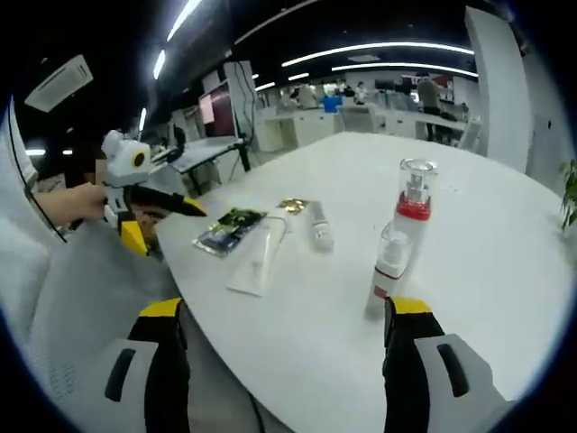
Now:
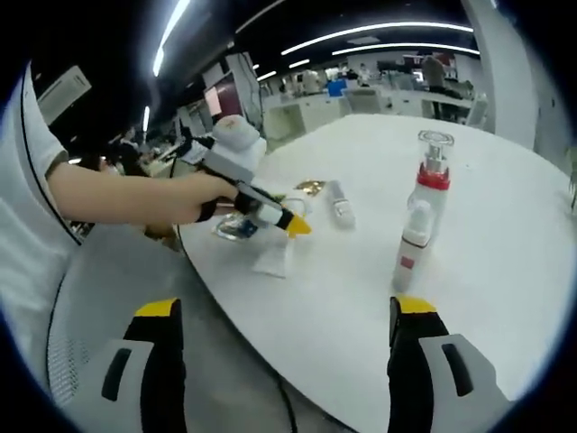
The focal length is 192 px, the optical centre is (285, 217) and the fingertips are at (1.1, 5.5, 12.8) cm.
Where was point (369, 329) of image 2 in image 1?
[343, 353]
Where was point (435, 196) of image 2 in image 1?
[414, 226]
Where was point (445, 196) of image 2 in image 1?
[425, 225]
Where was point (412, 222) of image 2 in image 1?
[386, 253]
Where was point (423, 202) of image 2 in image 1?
[399, 234]
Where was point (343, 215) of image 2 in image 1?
[322, 237]
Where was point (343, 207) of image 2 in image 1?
[322, 229]
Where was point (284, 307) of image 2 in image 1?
[257, 326]
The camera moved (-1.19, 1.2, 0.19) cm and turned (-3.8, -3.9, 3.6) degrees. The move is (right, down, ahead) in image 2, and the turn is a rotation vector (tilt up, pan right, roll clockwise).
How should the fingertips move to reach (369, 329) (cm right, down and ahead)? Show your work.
Match in image 1: (343, 353)
Lens distortion: too large to triangulate
Estimated depth ≈ 17.2 cm
Right of the camera ≈ 9.4 cm
Down from the camera ≈ 12.5 cm
From the fingertips = (right, down, depth) - fingertips = (9.4, 12.5, 17.2) - (1.1, 5.5, 12.8) = (8.3, 7.0, 4.4) cm
If I closed now, would that point be between the fingertips? no
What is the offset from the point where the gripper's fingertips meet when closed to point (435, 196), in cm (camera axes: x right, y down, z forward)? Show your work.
Match in image 1: (414, 226)
Lens distortion: too large to triangulate
Estimated depth ≈ 14.5 cm
Right of the camera ≈ 14.9 cm
Down from the camera ≈ -2.1 cm
From the fingertips = (right, down, depth) - fingertips = (14.9, -2.1, 14.5) - (1.1, 5.5, 12.8) = (13.8, -7.6, 1.7) cm
If I closed now, would that point be between the fingertips? no
